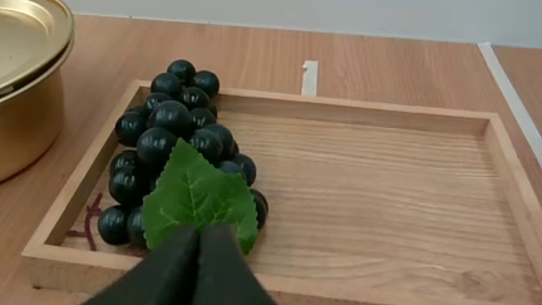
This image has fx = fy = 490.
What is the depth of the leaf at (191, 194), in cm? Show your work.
Actual span ~ 4.7 cm
Edges: (150, 193), (252, 197)
Apparent span = sqrt((252 - 150)**2 + (197 - 193)**2) = 102 px
Depth = focal length * actual span / apparent span = 490 * 4.7 / 102 = 22.6 cm
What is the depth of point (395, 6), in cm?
46.0
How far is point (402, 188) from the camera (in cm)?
29.5
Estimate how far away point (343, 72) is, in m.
0.422
